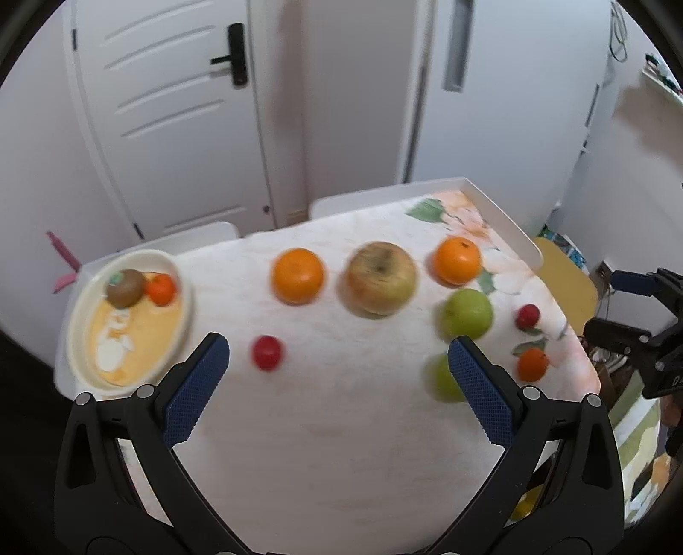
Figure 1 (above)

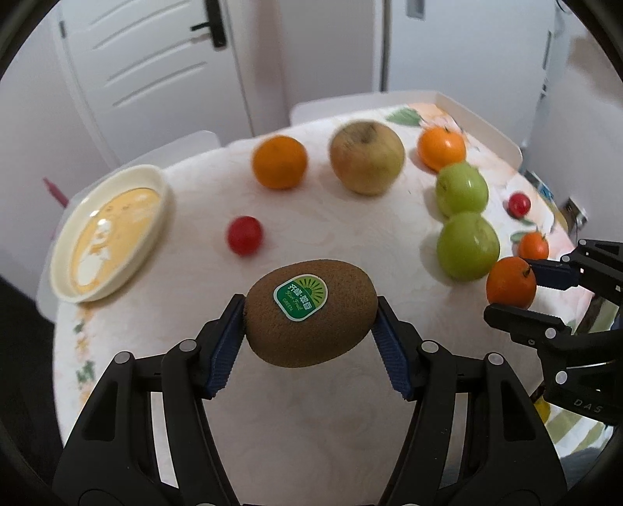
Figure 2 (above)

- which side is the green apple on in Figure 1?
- Right.
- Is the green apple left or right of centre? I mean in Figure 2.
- Right.
